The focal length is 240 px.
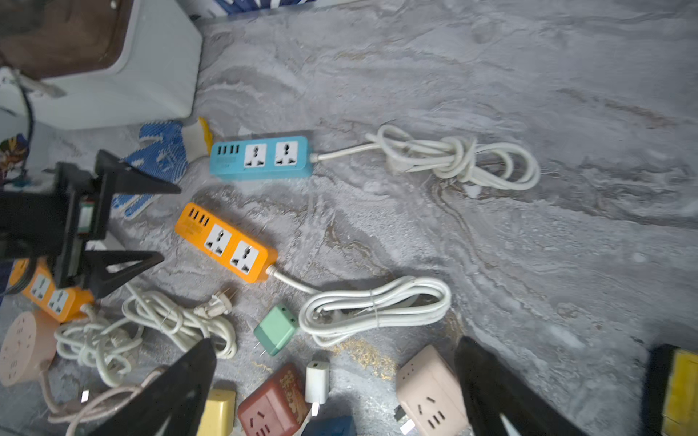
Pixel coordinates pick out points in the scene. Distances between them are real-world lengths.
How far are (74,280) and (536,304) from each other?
504 millimetres

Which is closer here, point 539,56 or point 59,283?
point 59,283

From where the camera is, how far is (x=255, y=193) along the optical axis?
38.7 centimetres

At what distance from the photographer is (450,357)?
0.29m

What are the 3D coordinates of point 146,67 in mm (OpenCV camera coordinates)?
(-281, -199, 355)

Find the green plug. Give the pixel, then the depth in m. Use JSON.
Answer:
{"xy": [275, 330], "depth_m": 0.317}

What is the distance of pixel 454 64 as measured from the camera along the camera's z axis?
366 millimetres

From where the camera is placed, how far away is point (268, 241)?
367mm

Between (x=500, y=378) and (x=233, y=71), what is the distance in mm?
526

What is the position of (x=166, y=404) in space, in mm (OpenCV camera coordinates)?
(-50, 51, 70)

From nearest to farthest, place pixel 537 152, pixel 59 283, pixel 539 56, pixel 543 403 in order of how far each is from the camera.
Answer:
pixel 543 403, pixel 59 283, pixel 537 152, pixel 539 56

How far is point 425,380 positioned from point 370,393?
0.305ft

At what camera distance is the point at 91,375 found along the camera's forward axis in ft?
1.23

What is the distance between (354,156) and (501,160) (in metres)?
0.20

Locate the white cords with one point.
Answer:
(373, 305)

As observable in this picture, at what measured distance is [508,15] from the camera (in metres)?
0.37

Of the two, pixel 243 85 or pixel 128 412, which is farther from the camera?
pixel 243 85

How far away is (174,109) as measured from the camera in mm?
418

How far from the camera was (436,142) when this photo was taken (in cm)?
30.9
